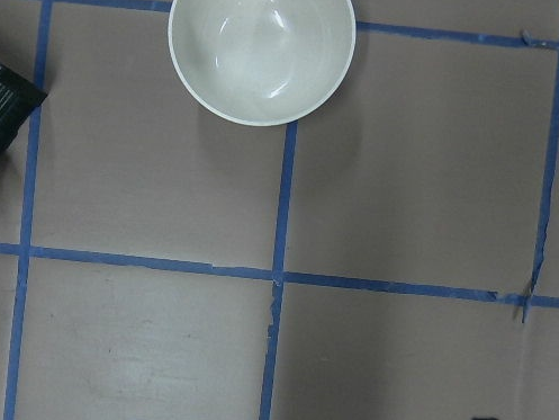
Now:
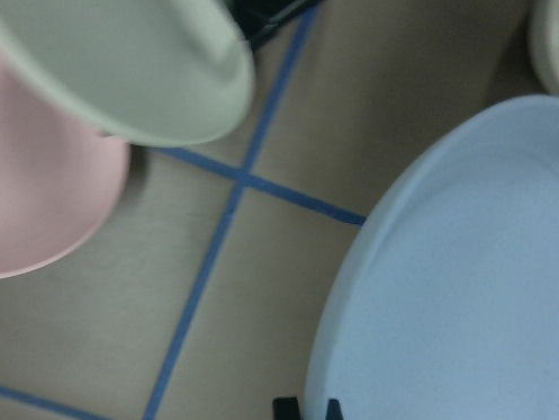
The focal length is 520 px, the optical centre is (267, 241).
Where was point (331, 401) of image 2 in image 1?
on the gripper
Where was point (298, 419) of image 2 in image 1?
on the gripper
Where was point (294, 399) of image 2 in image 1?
on the gripper
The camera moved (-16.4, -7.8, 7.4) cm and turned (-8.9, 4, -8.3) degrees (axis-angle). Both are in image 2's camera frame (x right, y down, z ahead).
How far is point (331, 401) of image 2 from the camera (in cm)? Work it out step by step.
Same point in image 1: it moves with the camera, so can't triangulate
Depth by eye ≈ 15.5 cm
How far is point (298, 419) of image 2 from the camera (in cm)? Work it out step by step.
Same point in image 1: it moves with the camera, so can't triangulate
Depth by eye ≈ 14.3 cm
